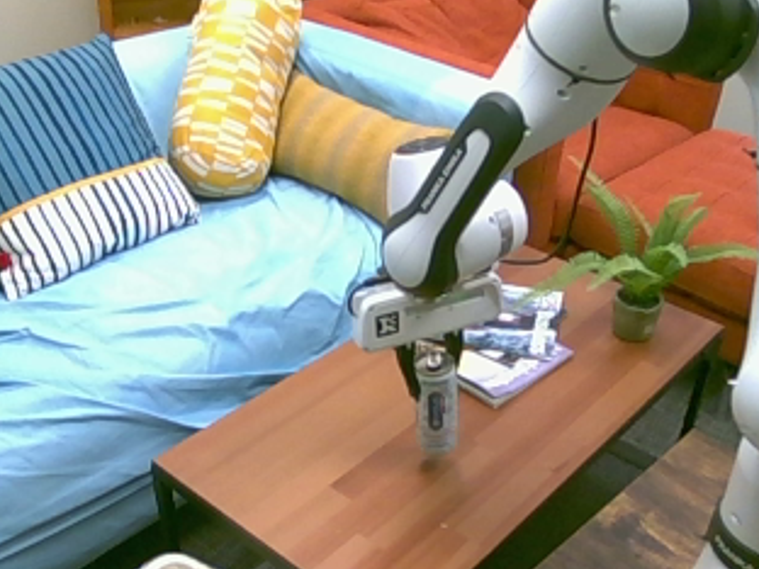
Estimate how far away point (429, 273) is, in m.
1.003
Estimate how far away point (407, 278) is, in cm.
102.0
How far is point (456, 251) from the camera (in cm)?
99.5
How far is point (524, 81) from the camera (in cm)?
88.0
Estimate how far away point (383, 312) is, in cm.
118.5
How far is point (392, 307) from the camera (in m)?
1.183
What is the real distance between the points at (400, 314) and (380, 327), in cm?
2.9
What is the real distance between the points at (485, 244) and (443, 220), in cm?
8.5
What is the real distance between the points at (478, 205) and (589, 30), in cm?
19.5
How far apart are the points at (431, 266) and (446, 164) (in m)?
0.110
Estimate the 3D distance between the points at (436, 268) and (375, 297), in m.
0.184
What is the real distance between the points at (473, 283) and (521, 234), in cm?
13.6
